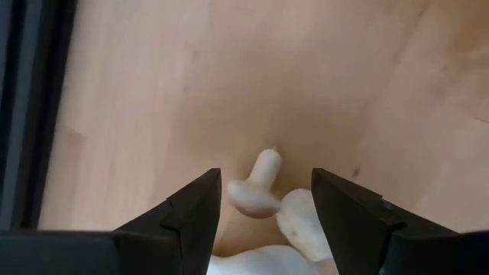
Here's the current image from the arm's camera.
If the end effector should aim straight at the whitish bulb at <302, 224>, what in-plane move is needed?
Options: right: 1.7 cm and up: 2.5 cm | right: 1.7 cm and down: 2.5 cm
right: 1.7 cm and down: 2.5 cm
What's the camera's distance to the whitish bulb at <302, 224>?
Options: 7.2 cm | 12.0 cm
12.0 cm
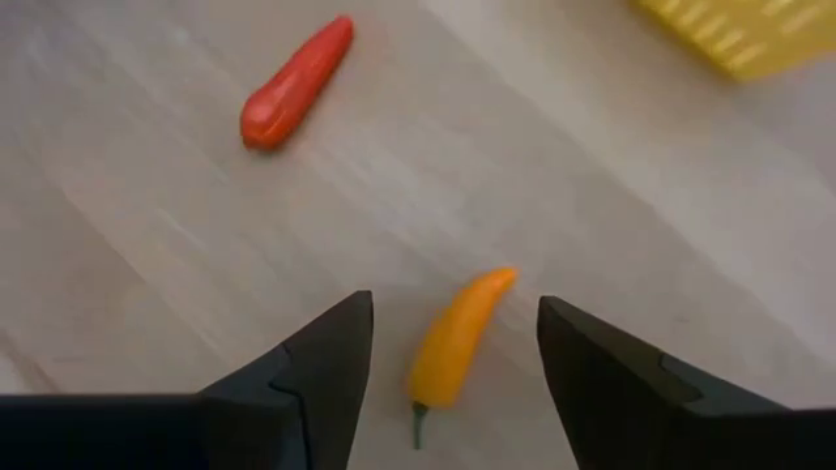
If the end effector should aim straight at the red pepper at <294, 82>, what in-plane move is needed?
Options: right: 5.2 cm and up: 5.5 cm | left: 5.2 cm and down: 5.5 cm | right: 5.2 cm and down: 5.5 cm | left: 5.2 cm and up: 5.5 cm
left: 5.2 cm and up: 5.5 cm
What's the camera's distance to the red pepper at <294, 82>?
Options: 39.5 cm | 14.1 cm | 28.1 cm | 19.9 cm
14.1 cm
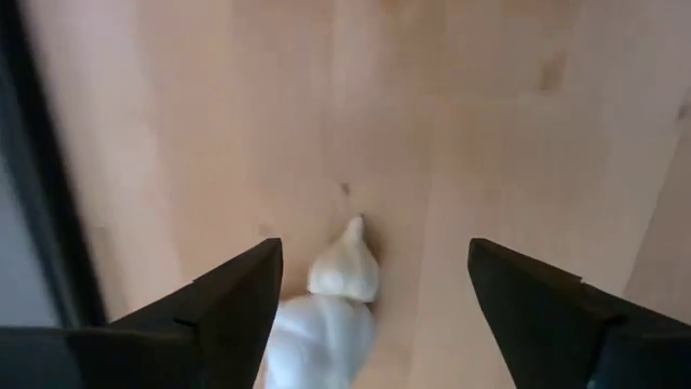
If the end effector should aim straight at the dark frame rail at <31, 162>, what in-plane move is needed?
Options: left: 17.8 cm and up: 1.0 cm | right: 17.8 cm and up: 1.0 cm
left: 17.8 cm and up: 1.0 cm
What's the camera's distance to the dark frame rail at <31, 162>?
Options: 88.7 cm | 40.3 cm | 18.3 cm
18.3 cm
